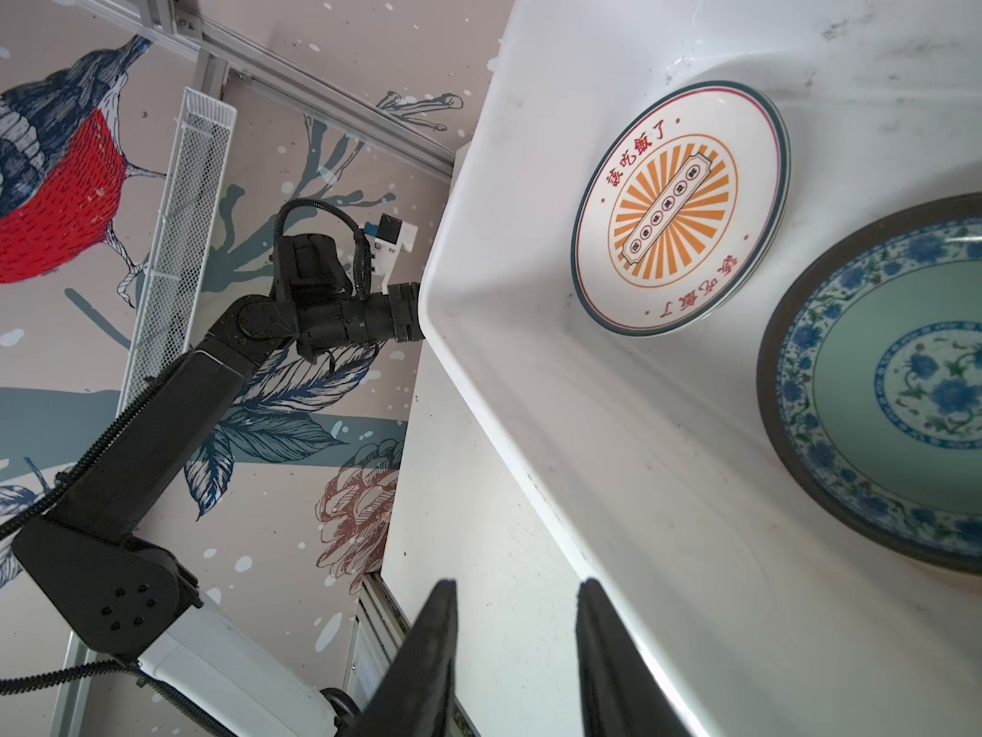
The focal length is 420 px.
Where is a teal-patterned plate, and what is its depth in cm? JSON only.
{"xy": [933, 354], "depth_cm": 19.3}
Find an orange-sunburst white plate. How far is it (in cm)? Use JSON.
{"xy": [684, 201], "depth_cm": 31.3}
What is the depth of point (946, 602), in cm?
18.9
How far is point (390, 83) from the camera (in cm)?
61.0
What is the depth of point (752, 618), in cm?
17.4
